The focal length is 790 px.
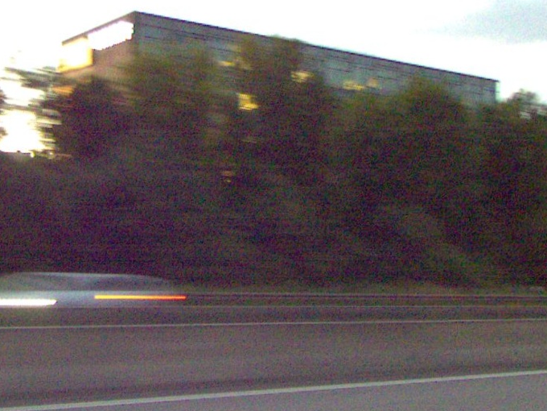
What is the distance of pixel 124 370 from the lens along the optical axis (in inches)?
396

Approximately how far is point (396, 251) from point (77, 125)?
74.1ft

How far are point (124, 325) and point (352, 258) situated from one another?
40531 mm

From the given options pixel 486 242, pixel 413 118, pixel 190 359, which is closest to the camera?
pixel 190 359

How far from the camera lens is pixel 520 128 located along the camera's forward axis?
6495 cm

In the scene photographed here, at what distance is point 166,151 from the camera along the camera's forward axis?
4318cm

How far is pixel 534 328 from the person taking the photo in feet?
53.3

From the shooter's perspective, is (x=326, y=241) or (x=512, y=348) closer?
(x=512, y=348)

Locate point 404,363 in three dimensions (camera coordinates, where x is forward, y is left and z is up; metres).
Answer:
(13.56, -2.12, -2.53)

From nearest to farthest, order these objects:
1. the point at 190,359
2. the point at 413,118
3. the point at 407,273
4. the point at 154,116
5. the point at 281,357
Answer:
the point at 190,359 → the point at 281,357 → the point at 154,116 → the point at 407,273 → the point at 413,118

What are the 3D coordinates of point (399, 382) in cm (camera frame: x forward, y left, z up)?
(1234, -186, -258)

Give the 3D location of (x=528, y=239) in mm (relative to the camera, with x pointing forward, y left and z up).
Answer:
(62070, -18112, -2604)

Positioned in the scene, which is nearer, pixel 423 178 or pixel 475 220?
pixel 423 178

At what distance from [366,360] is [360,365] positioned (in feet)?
0.76

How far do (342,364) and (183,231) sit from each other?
29230 mm

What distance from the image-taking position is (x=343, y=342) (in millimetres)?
12842

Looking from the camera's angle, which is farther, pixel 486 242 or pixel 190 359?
pixel 486 242

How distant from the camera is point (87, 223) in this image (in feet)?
130

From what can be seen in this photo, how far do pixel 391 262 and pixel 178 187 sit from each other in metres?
18.2

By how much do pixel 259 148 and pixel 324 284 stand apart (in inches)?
347

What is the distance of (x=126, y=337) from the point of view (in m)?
10.2

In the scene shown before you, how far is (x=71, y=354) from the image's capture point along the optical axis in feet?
31.7

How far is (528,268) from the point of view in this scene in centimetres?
6222
